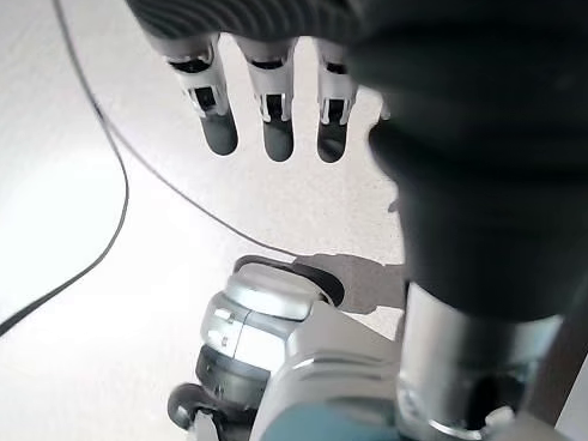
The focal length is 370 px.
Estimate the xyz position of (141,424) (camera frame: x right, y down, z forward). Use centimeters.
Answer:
(-25.6, 34.3, 59.5)

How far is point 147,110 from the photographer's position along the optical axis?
26.72 inches

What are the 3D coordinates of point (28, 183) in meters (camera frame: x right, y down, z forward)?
(-0.453, -0.060, 0.648)

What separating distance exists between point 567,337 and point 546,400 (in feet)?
0.405

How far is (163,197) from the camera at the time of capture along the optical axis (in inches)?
25.80

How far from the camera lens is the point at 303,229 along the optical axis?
2.218 ft

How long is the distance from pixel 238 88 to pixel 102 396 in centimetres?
58.7

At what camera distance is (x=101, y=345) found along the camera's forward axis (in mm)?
611

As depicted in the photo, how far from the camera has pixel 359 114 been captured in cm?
71.3

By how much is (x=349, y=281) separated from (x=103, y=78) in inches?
22.17

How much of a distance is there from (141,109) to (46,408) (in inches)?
20.96

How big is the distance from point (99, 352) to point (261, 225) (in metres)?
0.349

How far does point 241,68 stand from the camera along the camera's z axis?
70.6cm

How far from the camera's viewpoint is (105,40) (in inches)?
27.22

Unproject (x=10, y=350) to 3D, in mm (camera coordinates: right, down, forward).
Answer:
(-474, 218, 608)

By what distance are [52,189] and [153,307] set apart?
0.264m

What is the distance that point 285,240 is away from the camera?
67.2 cm

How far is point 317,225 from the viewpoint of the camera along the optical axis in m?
0.678
